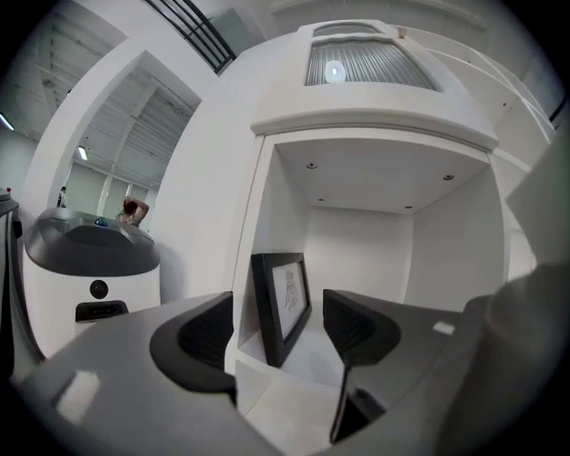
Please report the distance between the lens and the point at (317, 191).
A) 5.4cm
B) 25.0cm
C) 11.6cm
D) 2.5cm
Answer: B
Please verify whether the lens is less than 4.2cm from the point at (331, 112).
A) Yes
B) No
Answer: B
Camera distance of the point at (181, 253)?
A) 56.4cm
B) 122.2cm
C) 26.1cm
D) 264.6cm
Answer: A
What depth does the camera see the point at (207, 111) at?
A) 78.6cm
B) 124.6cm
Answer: A
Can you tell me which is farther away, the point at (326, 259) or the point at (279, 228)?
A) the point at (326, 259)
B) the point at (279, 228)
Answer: A
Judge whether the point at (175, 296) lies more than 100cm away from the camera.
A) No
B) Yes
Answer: A
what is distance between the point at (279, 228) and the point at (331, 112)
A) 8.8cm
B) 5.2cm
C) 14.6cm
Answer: C
